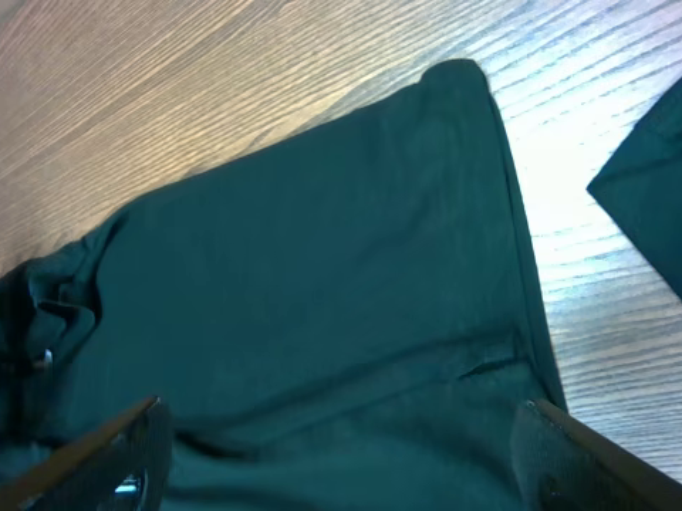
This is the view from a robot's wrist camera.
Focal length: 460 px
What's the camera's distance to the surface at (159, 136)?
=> Estimated at 0.394 m.
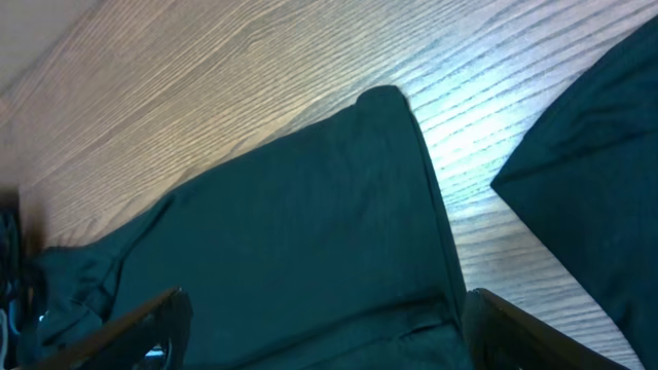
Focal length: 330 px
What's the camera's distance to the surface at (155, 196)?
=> Estimated at 0.379 m.
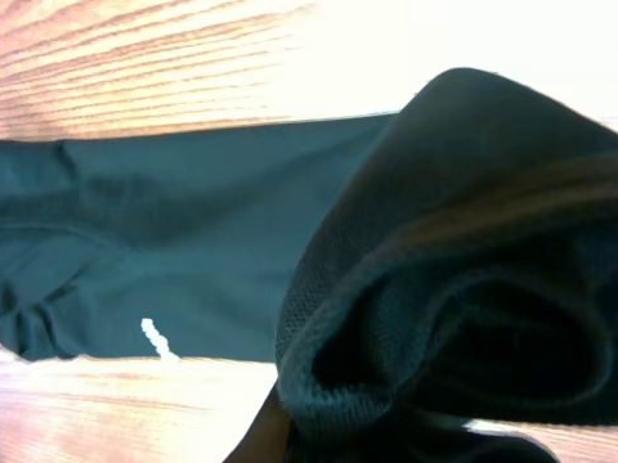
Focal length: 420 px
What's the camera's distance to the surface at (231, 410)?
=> Estimated at 0.326 m.
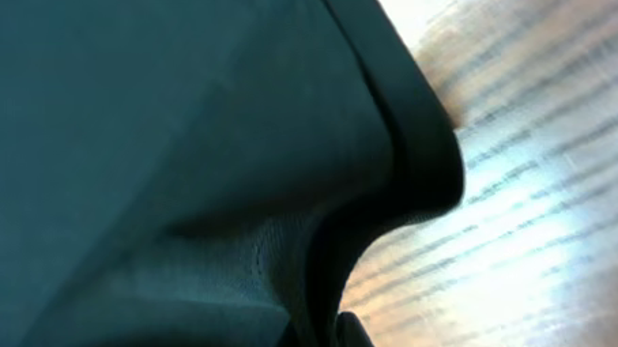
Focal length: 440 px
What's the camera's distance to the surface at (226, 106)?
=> Estimated at 0.158 m.
